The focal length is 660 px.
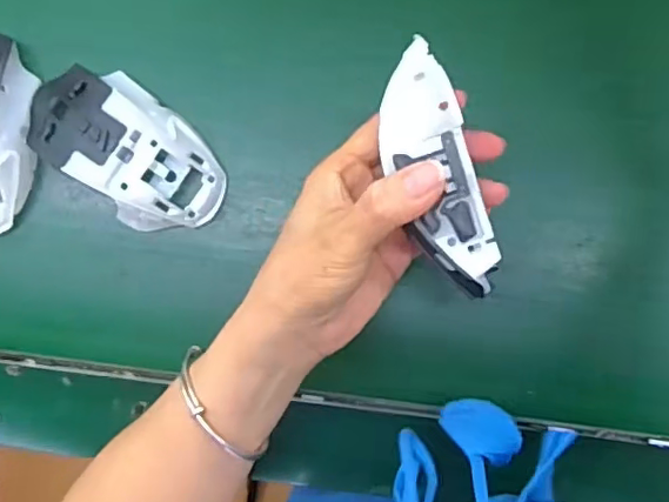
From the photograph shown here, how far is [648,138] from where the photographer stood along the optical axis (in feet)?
1.370

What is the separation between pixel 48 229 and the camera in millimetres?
394

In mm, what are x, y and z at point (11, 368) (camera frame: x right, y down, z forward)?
(-191, 69, 381)

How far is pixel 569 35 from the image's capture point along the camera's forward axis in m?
0.430

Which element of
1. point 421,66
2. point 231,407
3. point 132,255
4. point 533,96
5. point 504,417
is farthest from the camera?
point 533,96

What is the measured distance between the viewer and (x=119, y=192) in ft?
1.186

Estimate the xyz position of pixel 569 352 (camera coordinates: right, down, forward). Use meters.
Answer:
(0.157, 0.068, 0.441)

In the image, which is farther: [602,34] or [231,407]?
[602,34]

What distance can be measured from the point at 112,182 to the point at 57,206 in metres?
0.056

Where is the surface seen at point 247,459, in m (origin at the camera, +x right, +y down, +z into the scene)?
(-0.047, 0.112, 0.347)

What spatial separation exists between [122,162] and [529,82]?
10.53 inches

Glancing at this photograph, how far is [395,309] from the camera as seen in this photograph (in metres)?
0.464

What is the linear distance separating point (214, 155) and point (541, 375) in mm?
261

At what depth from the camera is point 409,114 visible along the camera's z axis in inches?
11.11

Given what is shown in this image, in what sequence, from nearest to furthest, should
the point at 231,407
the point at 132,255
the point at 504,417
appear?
the point at 231,407 → the point at 504,417 → the point at 132,255

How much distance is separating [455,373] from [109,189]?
261 millimetres

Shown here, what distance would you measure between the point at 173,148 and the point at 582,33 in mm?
265

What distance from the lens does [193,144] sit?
373 mm

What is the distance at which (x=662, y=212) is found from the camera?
1.363ft

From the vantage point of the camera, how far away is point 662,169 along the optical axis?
0.415 metres

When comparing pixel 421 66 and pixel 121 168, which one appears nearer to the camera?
pixel 421 66

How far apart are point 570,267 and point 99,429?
31.8 cm

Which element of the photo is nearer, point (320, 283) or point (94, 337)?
point (320, 283)
